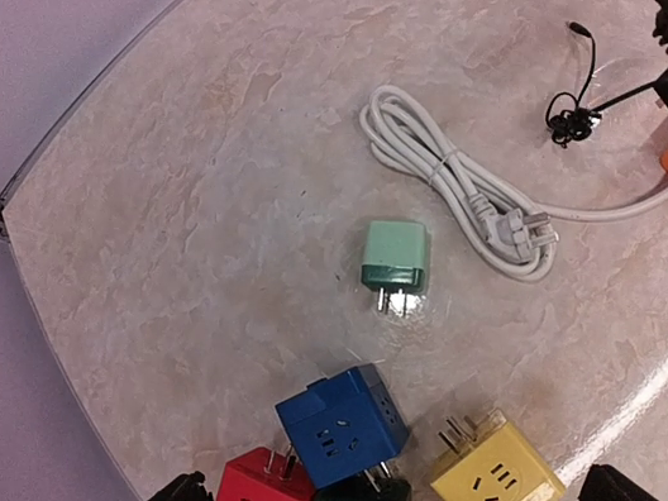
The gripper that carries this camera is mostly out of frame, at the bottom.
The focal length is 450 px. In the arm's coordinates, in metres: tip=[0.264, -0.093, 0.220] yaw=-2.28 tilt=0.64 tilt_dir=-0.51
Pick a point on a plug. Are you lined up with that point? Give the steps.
Plug: at (492, 477)
Where the gripper would land if lowered straight down: (438, 403)
Offset right in the picture ~ 0.033 m
Offset up in the picture ~ -0.039 m
Picture right, in the arm's axes = (cos(yaw), sin(yaw)) = (cos(-2.28), sin(-2.28)) = (-0.651, -0.759)
Picture up, in the arm's axes = (-sin(yaw), cos(yaw)) = (0.759, -0.651)
Move = offset right * picture right + offset up * picture up = 0.033 * (-0.651, -0.759) + (-0.039) * (0.759, -0.651) = (-0.051, 0.000) m
Target = tip + move = (0.264, -0.093) + (-0.051, 0.000) = (0.213, -0.093) m
Length of the move = sqrt((-0.051)**2 + 0.000**2) = 0.051 m
Lined up (within 0.02 m)? 0.051 >= 0.02, so no
